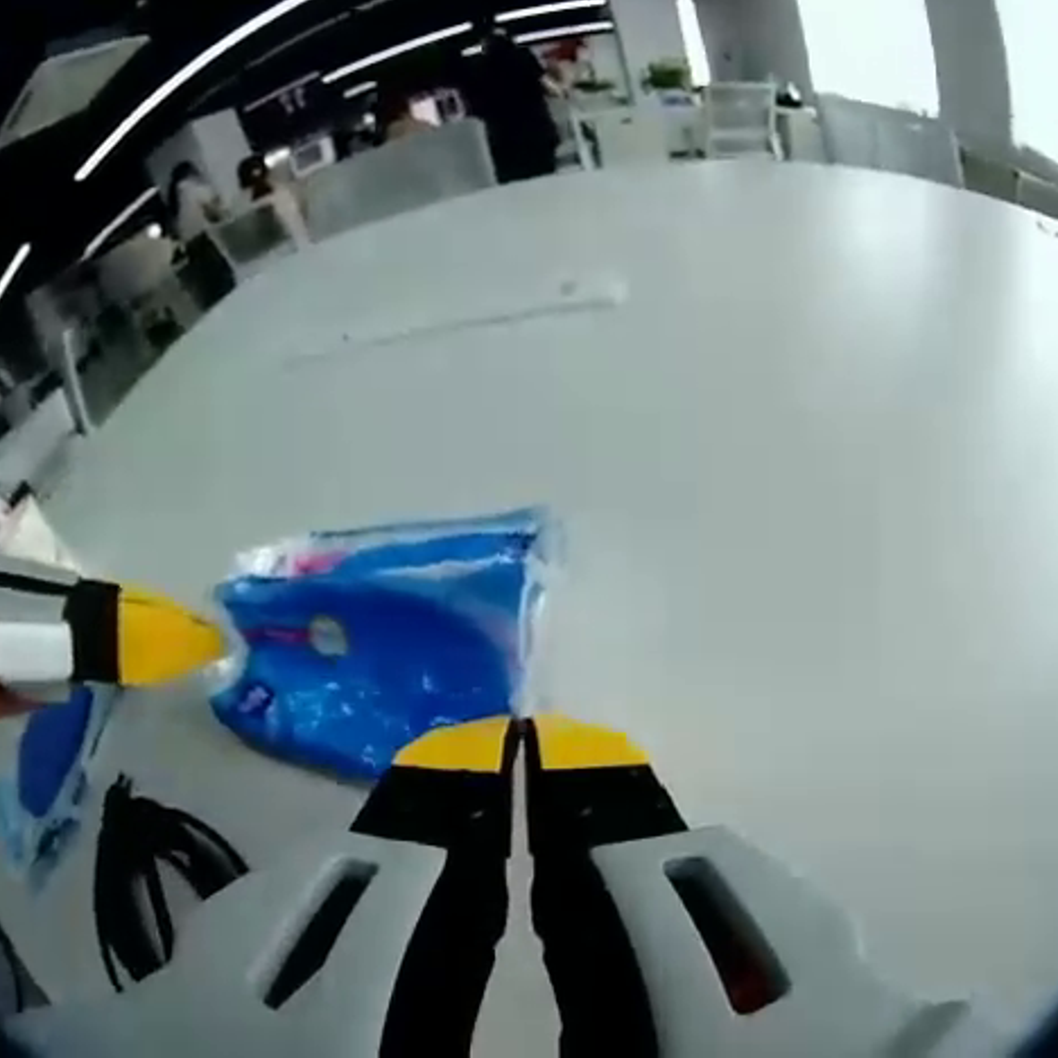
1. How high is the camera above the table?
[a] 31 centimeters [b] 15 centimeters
b
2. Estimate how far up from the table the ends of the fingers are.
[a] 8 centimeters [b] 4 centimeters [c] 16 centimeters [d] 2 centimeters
d
